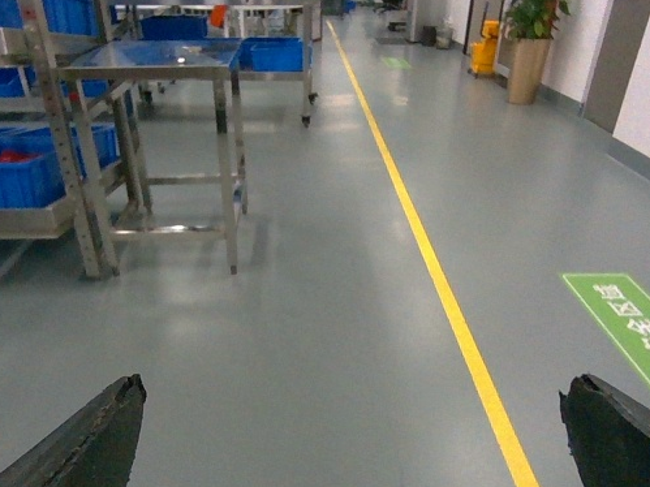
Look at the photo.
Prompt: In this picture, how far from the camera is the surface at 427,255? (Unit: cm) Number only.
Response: 221.2

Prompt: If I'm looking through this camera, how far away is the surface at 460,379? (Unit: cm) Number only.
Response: 153.7

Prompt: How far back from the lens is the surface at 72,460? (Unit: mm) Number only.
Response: 71

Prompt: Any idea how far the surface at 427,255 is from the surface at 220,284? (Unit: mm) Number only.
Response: 868

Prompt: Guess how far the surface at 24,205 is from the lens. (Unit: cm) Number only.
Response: 169.8

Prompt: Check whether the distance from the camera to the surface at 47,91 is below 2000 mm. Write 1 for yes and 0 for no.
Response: 1

